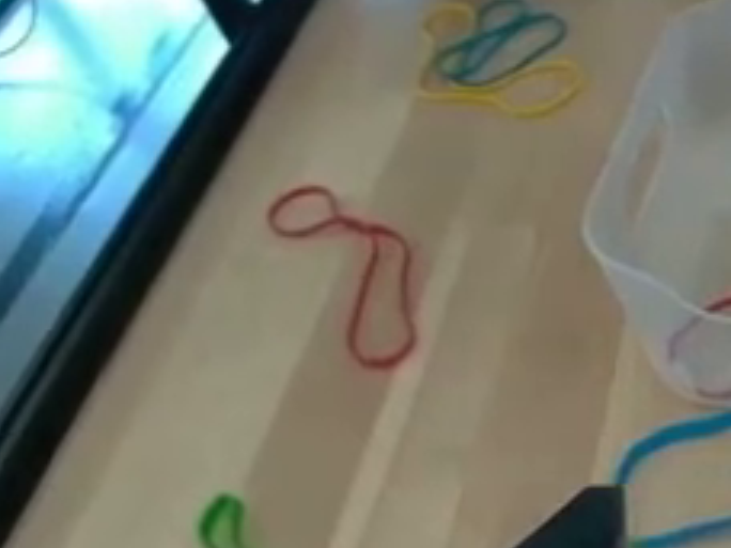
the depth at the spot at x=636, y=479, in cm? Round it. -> 35 cm, roughly.
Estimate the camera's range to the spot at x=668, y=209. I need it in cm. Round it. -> Close to 40 cm.
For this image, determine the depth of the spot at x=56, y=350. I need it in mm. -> That's 502 mm.
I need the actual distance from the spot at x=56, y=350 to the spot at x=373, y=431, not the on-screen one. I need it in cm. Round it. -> I get 16 cm.
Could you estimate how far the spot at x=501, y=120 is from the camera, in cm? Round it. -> Around 52 cm.
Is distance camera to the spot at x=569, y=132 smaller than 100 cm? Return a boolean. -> True
